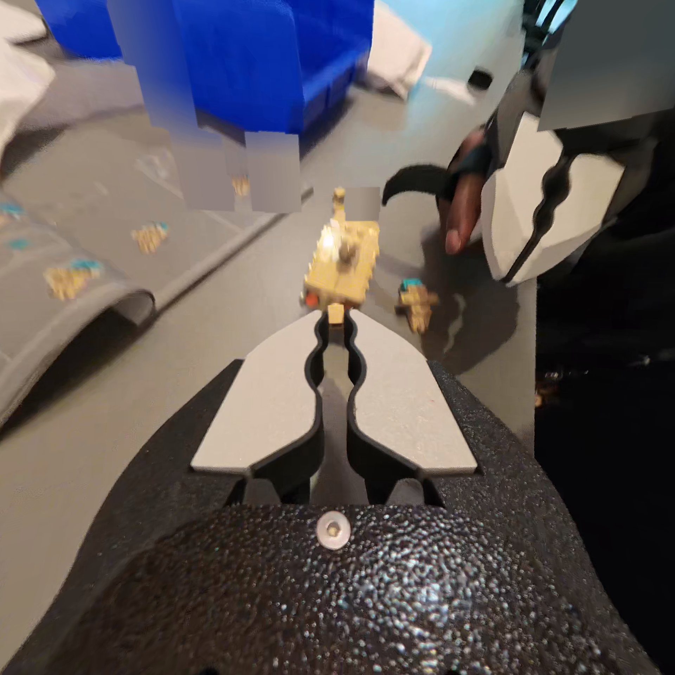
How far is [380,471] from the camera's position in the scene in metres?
0.068

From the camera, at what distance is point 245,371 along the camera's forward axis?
0.089m

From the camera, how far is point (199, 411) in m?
0.076

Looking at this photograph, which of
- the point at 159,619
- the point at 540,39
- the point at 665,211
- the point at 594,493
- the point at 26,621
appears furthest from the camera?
the point at 540,39

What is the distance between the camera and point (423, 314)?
0.216m

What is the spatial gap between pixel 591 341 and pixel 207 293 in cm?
29.8

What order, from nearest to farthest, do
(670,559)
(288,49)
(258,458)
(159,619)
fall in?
(159,619), (258,458), (670,559), (288,49)

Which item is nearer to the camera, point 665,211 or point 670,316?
point 670,316

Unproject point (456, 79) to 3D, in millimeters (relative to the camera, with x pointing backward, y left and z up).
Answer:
(-685, -287, 623)

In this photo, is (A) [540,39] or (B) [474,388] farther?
(A) [540,39]

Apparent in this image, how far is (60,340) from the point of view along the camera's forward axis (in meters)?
0.133

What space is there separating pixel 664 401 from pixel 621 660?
199 mm

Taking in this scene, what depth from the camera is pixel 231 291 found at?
0.661ft

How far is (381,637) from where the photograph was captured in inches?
1.51

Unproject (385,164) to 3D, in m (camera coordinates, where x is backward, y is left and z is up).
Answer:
(-0.326, -0.055, 0.199)

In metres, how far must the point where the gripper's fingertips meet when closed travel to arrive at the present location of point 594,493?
0.198

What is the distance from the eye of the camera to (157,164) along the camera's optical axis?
0.796 feet

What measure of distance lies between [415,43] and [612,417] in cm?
53.2

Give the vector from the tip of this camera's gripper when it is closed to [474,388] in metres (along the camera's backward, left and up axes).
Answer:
(-0.063, -0.101, -0.048)

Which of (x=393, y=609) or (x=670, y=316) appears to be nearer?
(x=393, y=609)

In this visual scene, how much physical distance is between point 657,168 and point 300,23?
16.62 inches

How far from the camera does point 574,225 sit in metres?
0.141

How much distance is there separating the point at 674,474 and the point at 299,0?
56.2 centimetres

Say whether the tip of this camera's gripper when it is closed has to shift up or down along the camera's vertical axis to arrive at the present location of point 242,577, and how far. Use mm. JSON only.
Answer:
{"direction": "down", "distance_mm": 48}

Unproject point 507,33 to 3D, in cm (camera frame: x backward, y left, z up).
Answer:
(-110.6, -66.5, 118.8)

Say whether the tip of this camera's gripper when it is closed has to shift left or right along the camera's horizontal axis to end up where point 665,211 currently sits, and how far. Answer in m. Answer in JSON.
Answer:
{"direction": "right", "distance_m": 0.291}

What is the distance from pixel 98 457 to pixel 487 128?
0.272 m
